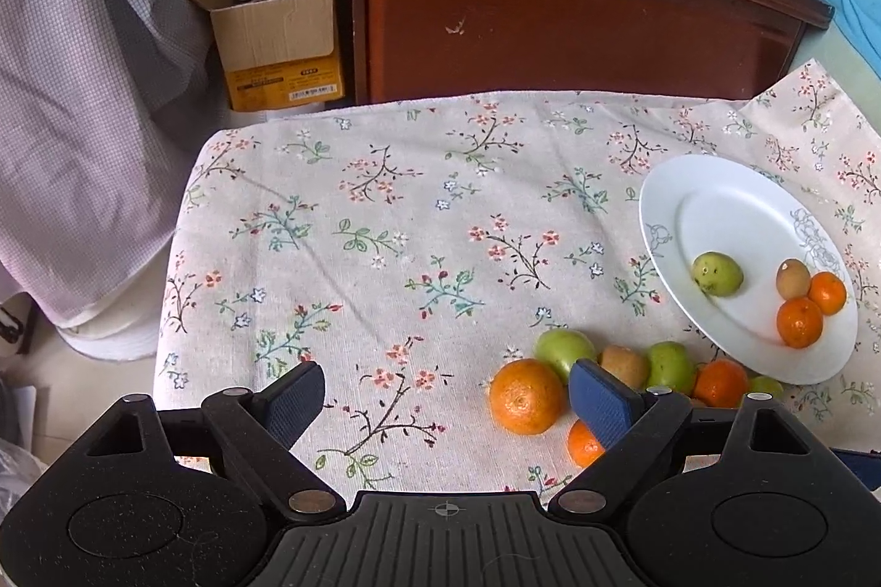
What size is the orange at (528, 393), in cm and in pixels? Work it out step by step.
Physical size ≈ 3.4 cm
Edges: (502, 427), (550, 367)
Size in pixels = √((550 − 502)² + (427 − 367)²) = 77 px
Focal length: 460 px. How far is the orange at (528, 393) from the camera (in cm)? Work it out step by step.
Depth = focal length × physical size ÷ size in pixels = 460 × 3.4 ÷ 77 = 20.3 cm
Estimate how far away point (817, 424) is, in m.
0.208
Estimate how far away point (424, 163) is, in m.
0.320
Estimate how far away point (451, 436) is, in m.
0.204
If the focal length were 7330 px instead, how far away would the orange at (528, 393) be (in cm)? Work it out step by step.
Depth = focal length × physical size ÷ size in pixels = 7330 × 3.4 ÷ 77 = 323.7 cm
